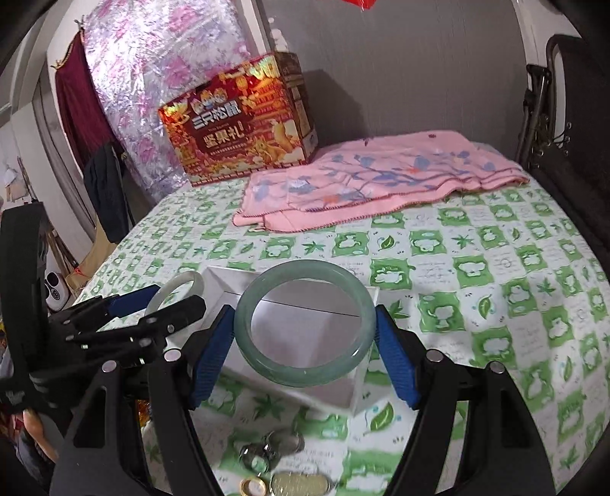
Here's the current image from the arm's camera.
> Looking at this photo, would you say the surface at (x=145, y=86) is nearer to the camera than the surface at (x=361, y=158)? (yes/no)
no
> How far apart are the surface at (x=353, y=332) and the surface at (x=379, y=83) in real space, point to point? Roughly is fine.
approx 64 cm
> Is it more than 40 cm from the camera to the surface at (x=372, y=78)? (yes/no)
yes
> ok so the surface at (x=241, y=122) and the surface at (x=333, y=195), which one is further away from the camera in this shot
The surface at (x=241, y=122), by depth.
